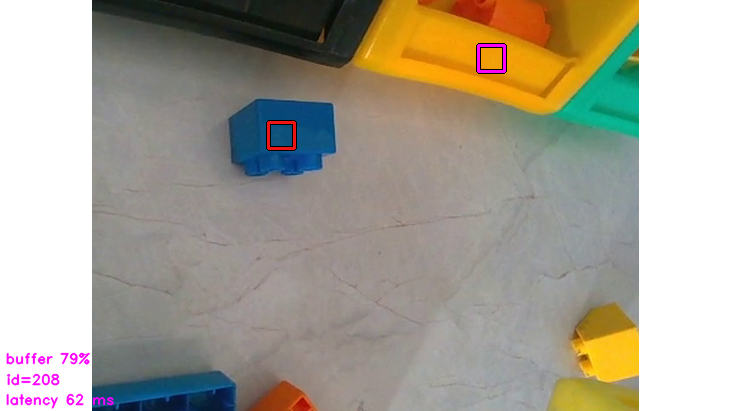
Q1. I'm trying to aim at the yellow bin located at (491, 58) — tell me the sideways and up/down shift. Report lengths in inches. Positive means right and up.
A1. 3.2, 1.8

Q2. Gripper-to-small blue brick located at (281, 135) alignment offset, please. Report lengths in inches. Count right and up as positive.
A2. -0.3, 1.0

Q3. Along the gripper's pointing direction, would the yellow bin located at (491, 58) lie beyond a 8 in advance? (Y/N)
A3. N.

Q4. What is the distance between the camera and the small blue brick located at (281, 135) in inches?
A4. 6.8

